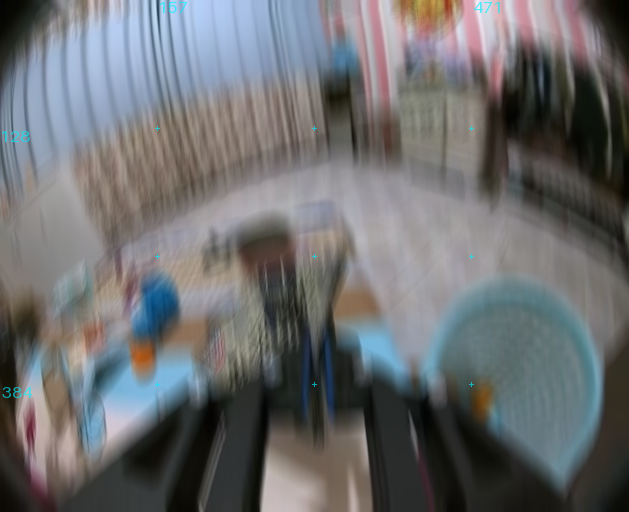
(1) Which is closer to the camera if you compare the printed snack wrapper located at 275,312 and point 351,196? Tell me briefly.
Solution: The printed snack wrapper located at 275,312 is in front.
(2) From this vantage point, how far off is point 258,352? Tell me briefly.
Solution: Around 14.3 cm.
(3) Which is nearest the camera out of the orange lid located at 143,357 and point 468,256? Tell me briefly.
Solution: Going with the orange lid located at 143,357.
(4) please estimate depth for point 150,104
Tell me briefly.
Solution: 147.4 cm or so.
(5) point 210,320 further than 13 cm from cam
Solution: yes
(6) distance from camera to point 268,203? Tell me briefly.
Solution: 177.5 cm.
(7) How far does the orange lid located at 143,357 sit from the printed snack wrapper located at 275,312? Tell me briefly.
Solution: The distance is about 22.8 cm.
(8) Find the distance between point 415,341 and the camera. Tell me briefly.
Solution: About 73.6 cm from the camera.
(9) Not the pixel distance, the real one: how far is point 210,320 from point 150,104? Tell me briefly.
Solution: About 232.7 cm apart.
